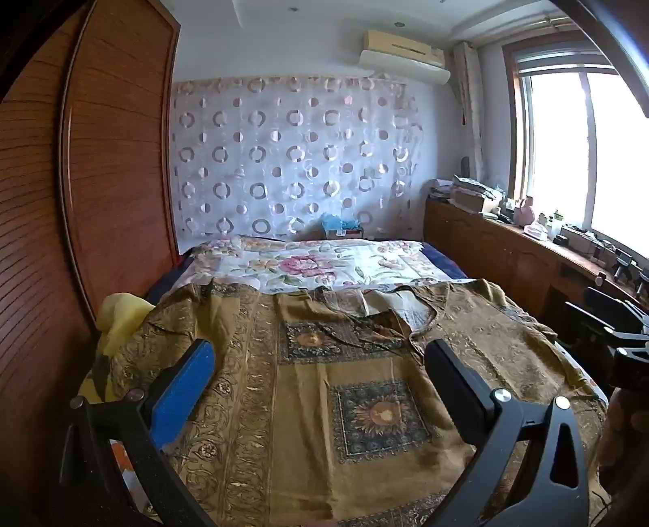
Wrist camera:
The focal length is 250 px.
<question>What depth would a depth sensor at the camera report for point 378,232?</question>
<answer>Estimated at 218.1 cm.</answer>
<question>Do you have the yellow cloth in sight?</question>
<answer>yep</answer>
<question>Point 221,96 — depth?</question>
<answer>I'd estimate 154.2 cm.</answer>
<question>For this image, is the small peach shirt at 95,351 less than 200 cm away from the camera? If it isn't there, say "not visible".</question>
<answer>not visible</answer>
